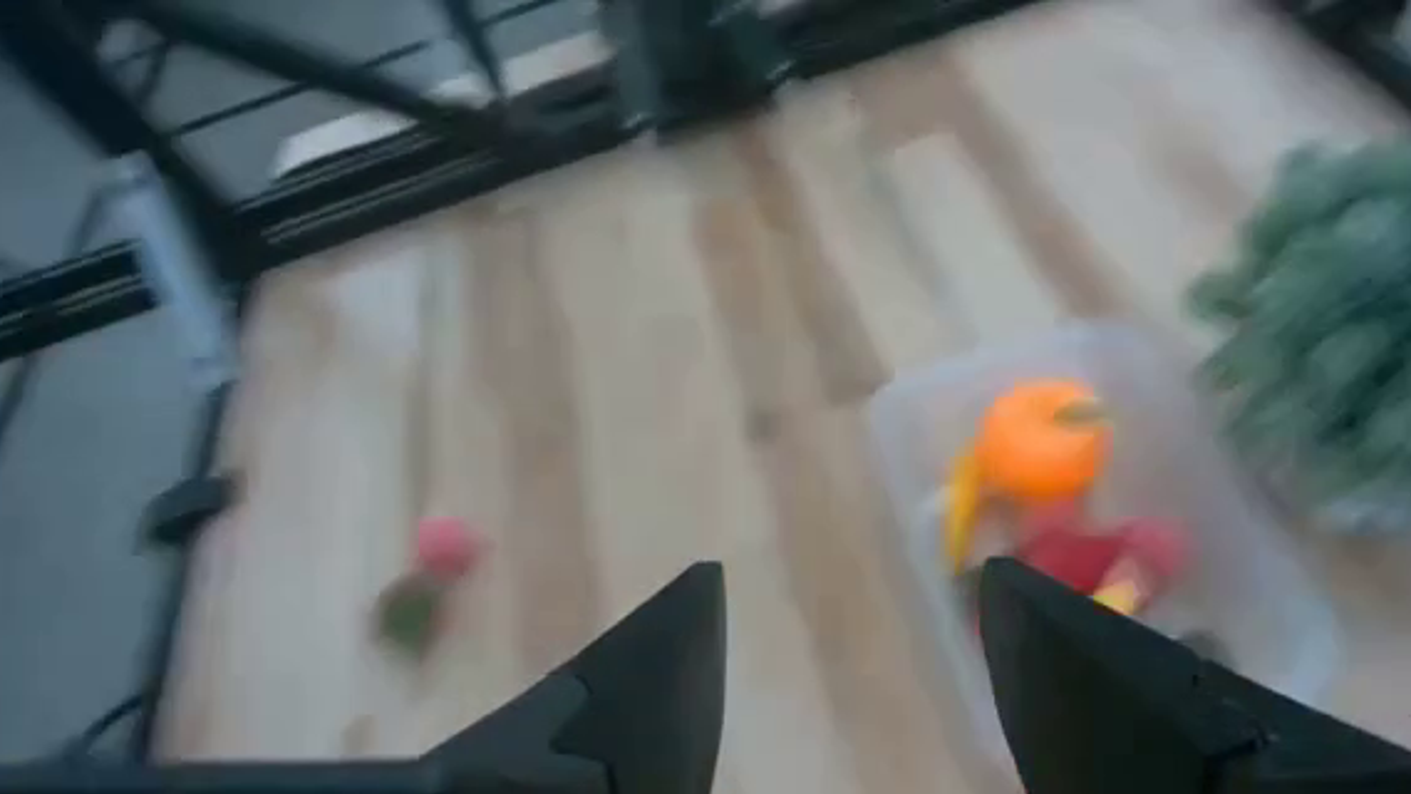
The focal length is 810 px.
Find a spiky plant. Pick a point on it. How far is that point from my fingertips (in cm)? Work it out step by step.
Where the fingertips would meet: at (858, 589), depth ≈ 10.9 cm
Spiky plant: at (1384, 298), depth ≈ 25.2 cm
Forward = object depth − fingertip depth = 25.2 − 10.9 = 14.3 cm
Right of the fingertips ≈ 18.0 cm
Down from the fingertips ≈ -6.7 cm
Straight-line distance = √(forward² + right² + down²) = √(14.3² + 18.0² + (-6.7)²) = 23.9 cm
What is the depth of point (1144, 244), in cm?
43.9
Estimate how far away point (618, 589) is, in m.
0.39
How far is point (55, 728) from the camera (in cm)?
40.3
